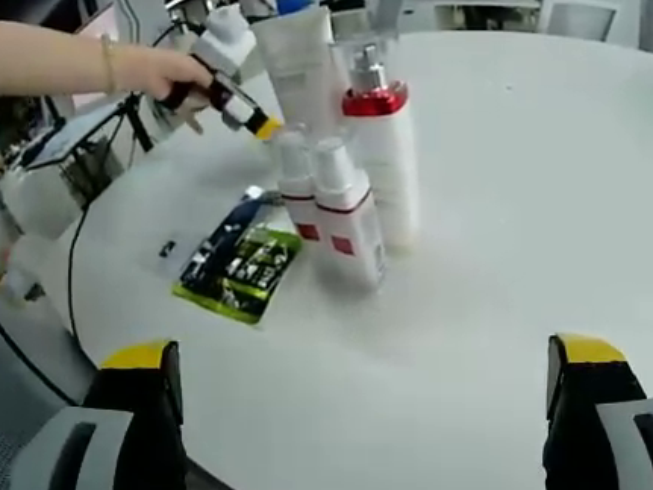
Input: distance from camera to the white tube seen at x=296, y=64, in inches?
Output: Depth: 7.5 inches.
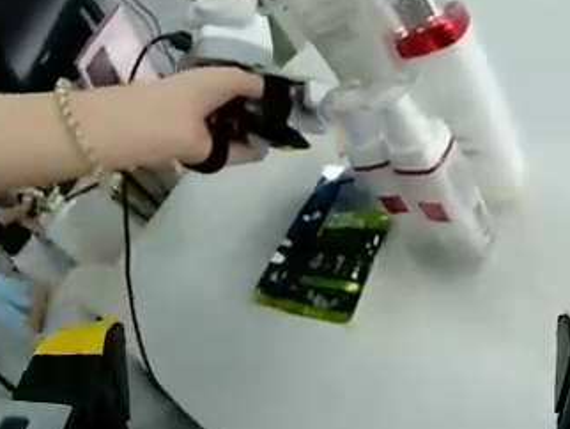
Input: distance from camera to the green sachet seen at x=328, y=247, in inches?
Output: Depth: 11.9 inches.
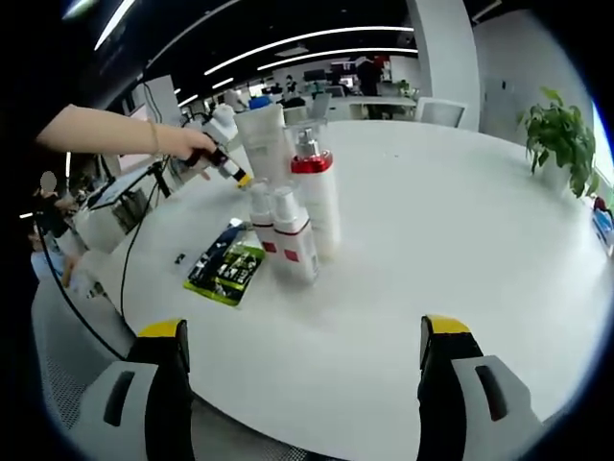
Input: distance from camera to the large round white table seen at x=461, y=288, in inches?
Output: Depth: 7.0 inches.
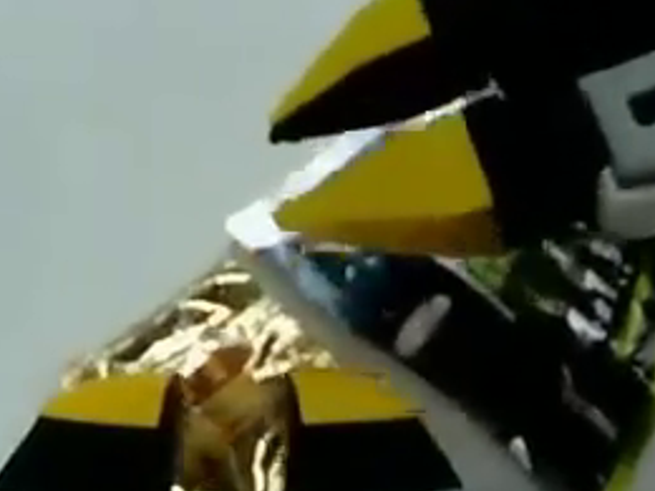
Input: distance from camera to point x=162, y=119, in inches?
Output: Depth: 7.6 inches.
